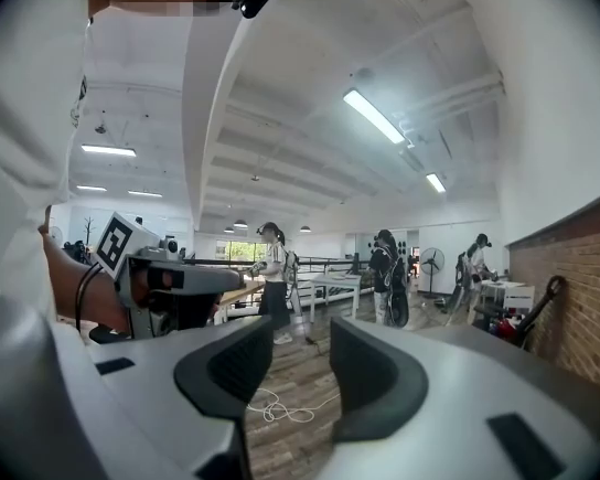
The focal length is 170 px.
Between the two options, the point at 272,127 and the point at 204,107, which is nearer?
the point at 204,107

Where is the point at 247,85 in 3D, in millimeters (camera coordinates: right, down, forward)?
(-733, -2141, 1744)

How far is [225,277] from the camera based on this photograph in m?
0.178

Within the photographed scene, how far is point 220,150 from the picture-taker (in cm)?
363.5

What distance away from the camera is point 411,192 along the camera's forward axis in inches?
191.99

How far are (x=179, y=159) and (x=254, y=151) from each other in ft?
7.787

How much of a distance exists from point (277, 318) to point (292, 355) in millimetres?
496

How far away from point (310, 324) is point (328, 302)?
137.0 centimetres

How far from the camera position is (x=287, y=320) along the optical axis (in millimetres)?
2065

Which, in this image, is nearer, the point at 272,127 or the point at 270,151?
the point at 272,127

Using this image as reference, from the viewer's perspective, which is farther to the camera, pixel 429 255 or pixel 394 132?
pixel 429 255

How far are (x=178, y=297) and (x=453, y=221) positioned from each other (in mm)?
5876

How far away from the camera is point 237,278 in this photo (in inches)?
7.25

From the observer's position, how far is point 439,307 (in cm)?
308.7

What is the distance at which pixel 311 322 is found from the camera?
276.1cm

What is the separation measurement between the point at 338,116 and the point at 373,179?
2.897 metres

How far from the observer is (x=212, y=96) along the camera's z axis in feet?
2.574

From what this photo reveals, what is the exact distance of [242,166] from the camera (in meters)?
4.252

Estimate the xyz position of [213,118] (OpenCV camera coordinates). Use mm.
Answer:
(-1413, -1967, 2160)

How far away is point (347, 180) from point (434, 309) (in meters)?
4.199

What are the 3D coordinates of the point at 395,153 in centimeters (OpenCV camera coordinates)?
(212.9, -191.7, 315.7)

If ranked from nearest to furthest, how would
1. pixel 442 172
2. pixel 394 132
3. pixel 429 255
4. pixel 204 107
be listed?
pixel 204 107
pixel 394 132
pixel 442 172
pixel 429 255

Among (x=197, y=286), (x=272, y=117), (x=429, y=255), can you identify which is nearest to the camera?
(x=197, y=286)
